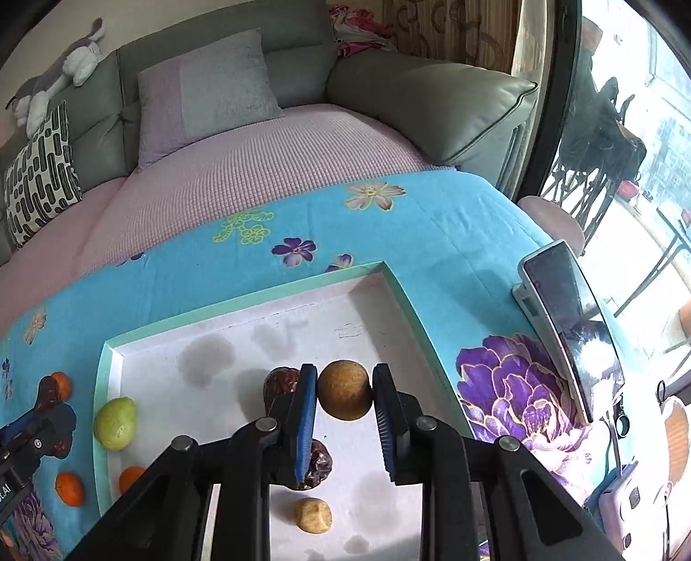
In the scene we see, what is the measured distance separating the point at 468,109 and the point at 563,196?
37.02 inches

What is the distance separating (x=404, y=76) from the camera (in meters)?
0.48

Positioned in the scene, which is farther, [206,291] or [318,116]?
[318,116]

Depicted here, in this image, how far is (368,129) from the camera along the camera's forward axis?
49.0cm

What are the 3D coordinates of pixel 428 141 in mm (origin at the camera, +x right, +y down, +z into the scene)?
(149, -251, 438)

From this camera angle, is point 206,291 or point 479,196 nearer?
point 206,291

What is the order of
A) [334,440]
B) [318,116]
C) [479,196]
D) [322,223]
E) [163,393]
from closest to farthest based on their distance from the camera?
[334,440] → [163,393] → [322,223] → [479,196] → [318,116]

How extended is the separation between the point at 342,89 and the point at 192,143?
434 mm

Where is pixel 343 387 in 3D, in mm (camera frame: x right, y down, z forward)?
(-1, 42, 102)

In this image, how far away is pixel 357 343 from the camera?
0.711 ft

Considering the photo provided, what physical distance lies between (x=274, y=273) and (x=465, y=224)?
0.23 m

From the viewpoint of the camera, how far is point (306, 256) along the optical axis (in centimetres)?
28.4

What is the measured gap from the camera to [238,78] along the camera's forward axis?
1.728ft

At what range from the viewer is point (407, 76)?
474 millimetres

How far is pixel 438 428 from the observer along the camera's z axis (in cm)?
7.1

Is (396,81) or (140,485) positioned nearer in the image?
(140,485)

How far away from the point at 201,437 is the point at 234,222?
0.26 metres

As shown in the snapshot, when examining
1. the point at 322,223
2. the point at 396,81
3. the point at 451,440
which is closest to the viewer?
the point at 451,440

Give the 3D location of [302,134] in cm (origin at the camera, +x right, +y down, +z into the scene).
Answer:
(-8.3, -28.9, 48.7)

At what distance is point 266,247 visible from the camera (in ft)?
0.97

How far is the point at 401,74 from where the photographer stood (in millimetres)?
492

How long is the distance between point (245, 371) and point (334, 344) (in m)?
0.08

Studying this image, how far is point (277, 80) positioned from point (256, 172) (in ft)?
1.68
